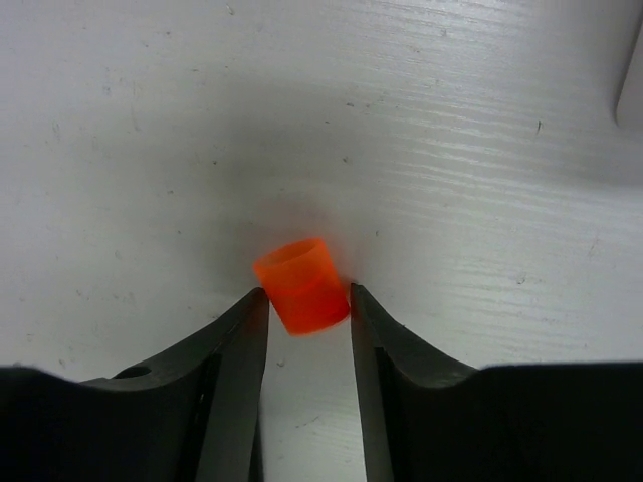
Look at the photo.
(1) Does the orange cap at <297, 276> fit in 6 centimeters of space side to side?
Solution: Yes.
